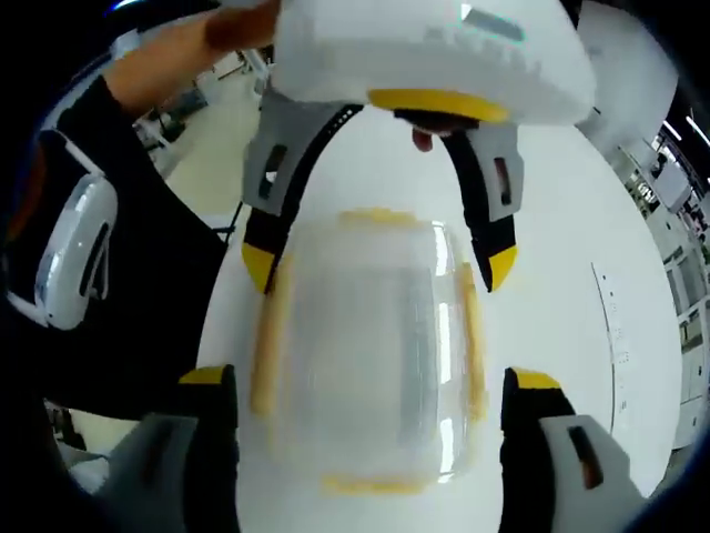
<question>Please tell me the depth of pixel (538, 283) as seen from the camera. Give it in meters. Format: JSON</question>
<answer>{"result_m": 0.24}</answer>
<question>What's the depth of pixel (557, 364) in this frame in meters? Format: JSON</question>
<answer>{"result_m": 0.19}</answer>
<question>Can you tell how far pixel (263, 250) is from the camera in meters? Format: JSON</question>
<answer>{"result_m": 0.12}</answer>
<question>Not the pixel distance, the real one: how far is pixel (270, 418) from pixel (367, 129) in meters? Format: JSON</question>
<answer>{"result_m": 0.48}</answer>
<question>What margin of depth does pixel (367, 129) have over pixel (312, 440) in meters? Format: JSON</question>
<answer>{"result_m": 0.23}</answer>
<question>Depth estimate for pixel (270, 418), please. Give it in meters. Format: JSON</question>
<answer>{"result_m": 0.17}</answer>
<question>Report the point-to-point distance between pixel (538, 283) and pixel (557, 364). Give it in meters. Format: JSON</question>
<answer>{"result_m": 0.11}</answer>
